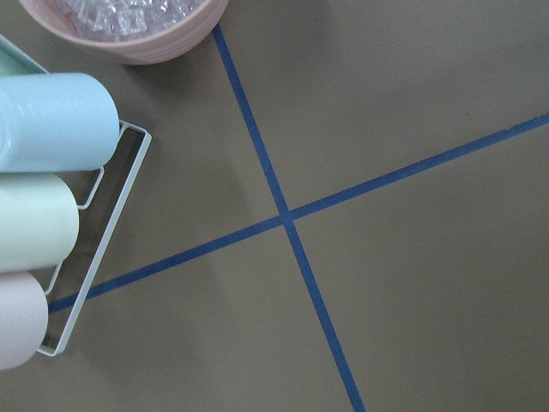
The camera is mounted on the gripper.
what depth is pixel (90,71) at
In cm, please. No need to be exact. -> 42 cm.
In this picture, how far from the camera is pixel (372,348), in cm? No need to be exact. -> 37 cm.
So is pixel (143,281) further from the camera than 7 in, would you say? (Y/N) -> Y.
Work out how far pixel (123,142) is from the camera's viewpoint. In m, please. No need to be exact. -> 0.41 m.
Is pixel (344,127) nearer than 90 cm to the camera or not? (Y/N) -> Y.
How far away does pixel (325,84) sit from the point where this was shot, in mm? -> 410 mm.
